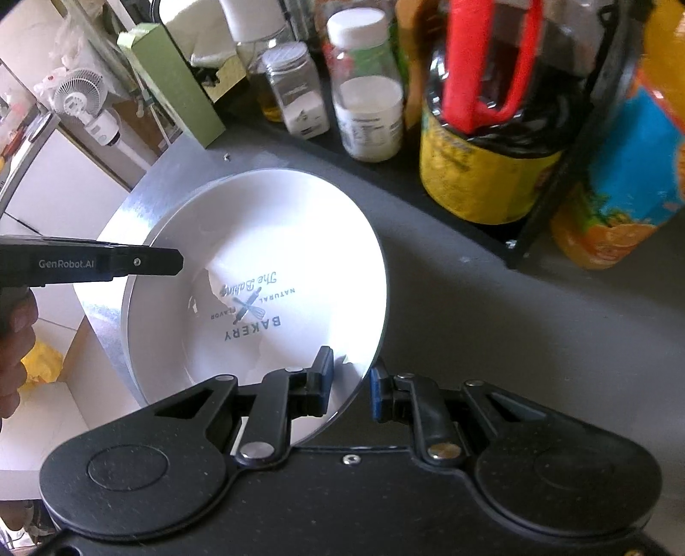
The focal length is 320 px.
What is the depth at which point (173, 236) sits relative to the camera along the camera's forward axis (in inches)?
7.25

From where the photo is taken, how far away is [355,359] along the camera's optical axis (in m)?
0.14

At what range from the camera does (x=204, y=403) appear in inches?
2.82

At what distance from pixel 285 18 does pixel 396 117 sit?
0.478 ft

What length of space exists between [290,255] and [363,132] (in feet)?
0.41

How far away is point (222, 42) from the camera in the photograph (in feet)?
0.90

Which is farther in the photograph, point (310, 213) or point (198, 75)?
point (198, 75)

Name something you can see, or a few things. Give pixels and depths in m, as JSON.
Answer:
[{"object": "printed bowl", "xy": [257, 274], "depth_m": 0.188}]

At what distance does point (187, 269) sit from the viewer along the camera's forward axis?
0.19m

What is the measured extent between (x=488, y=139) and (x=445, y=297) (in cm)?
12.5

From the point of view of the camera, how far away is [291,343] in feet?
0.56

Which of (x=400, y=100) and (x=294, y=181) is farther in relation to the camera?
(x=400, y=100)

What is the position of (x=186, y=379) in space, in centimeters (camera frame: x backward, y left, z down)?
(-17.3, 10.3, 6.0)

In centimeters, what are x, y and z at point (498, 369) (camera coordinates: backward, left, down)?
(-21.4, -10.9, 6.5)

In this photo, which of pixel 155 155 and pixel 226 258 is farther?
pixel 155 155

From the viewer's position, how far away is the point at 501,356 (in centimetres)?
21.6

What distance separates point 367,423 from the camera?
0.711 feet

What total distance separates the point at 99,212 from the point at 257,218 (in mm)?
1384
